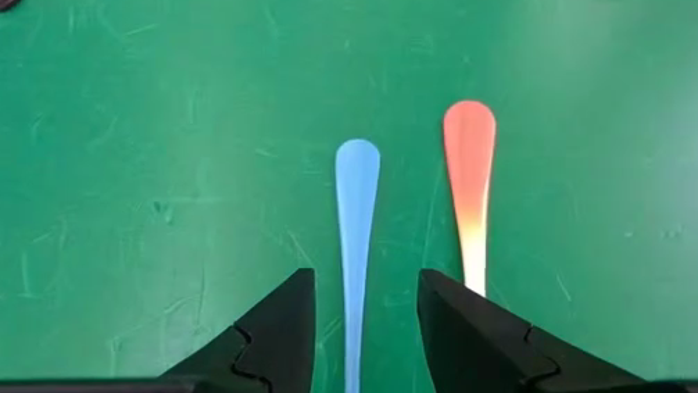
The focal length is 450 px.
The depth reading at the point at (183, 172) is 0.17 metres.
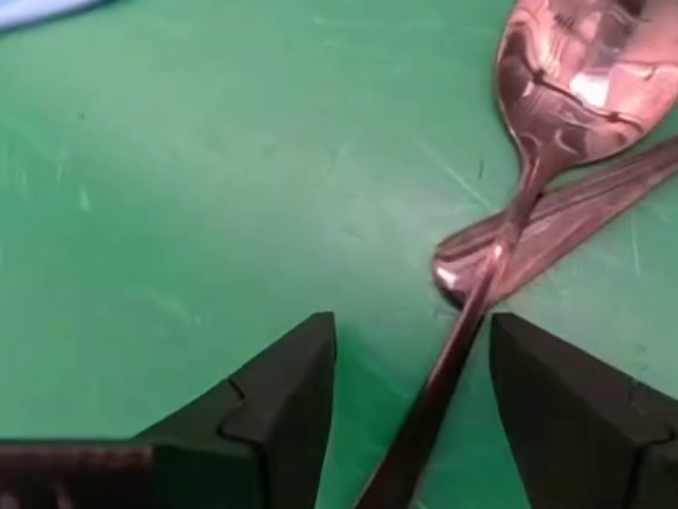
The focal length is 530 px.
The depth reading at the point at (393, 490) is 0.11 metres.
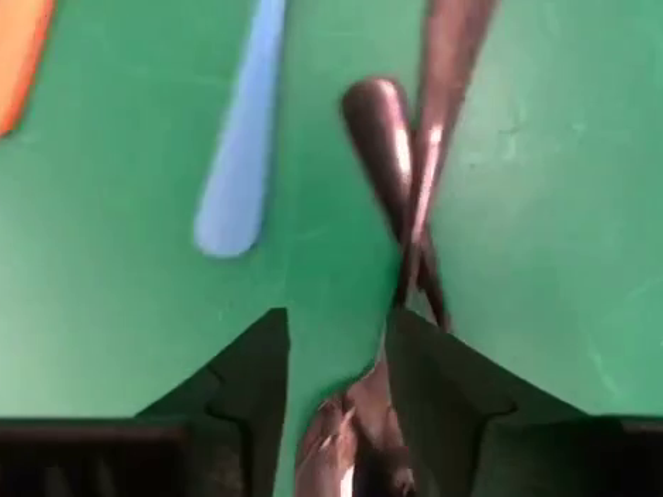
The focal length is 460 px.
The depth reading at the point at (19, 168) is 0.13 metres.
